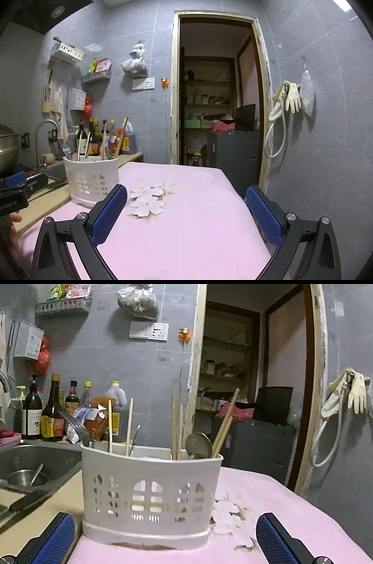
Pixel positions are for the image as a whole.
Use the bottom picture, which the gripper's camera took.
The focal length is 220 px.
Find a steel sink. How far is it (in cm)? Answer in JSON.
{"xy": [26, 461], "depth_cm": 69.8}
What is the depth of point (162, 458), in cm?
32.2
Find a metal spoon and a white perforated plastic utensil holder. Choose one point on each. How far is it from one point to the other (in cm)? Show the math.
Metal spoon: pixel (197, 443), depth ≈ 29.4 cm
White perforated plastic utensil holder: pixel (151, 497), depth ≈ 26.0 cm
Difference in the image plane ≈ 8.9 cm
Depth difference = 29.4 - 26.0 = 3.4 cm
Total distance = √(difference in the image plane² + depth difference²) = √(8.9² + 3.4²) = 9.5 cm
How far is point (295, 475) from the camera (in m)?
1.110
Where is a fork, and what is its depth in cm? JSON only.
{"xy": [76, 426], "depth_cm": 28.5}
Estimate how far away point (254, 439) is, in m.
1.345
